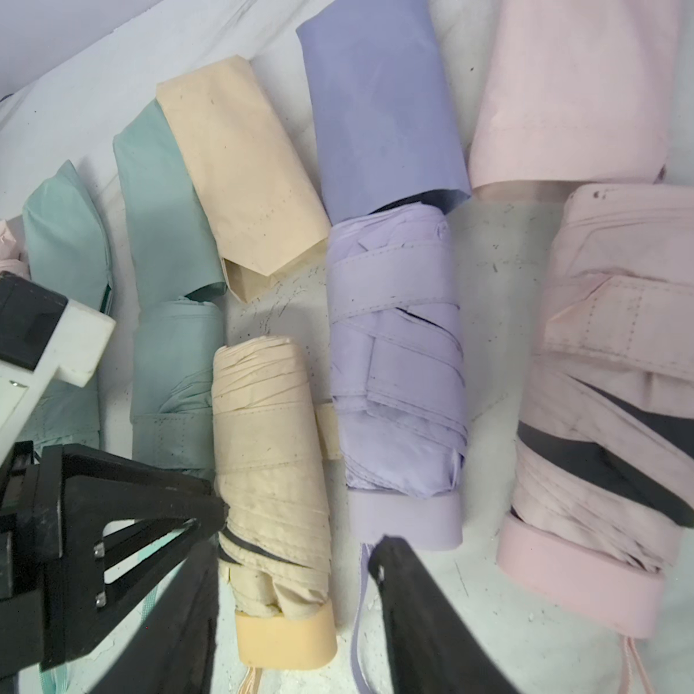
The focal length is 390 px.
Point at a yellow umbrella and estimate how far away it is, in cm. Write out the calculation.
Position in the image: (271, 456)
Opposite edges: (228, 505), (327, 500)
Size in pixels = √((327 - 228)² + (505 - 500)²) = 99 px
True size ≈ 5.2 cm
Depth = focal length × true size / size in pixels = 390 × 5.2 / 99 = 20.5 cm
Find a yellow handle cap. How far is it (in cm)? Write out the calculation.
Position in the image: (285, 637)
Opposite edges: (238, 645), (336, 635)
Size in pixels = √((336 - 238)² + (645 - 635)²) = 99 px
True size ≈ 5.1 cm
Depth = focal length × true size / size in pixels = 390 × 5.1 / 99 = 20.1 cm
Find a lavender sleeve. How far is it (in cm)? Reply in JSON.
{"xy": [378, 114], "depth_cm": 22.3}
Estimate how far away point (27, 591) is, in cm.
15.1
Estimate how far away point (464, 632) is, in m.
0.07
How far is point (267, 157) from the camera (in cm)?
26.0
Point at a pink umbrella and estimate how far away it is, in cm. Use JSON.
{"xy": [630, 390], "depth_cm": 14.8}
